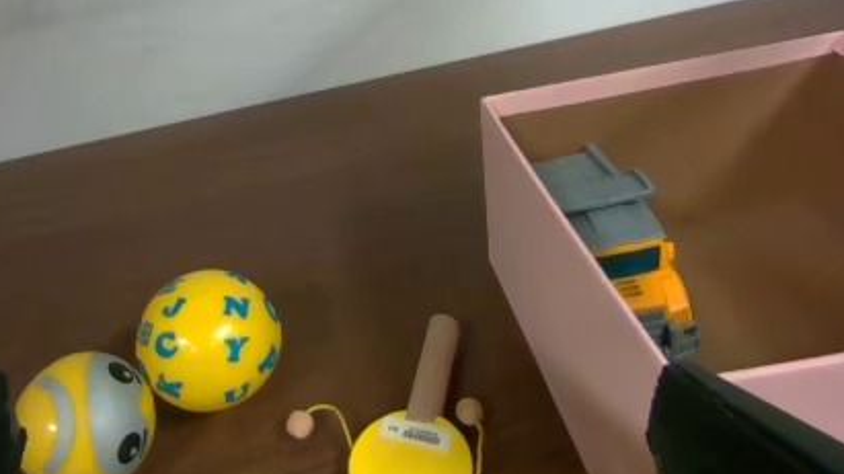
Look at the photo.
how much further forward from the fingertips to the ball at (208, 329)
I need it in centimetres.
15.1cm
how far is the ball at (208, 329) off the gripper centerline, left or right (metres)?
Left by 0.056m
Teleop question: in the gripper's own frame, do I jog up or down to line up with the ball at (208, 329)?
Down
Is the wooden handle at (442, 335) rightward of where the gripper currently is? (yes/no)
Yes
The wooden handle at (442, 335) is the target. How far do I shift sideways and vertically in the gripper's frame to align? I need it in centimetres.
Right by 4.8cm; down by 13.8cm
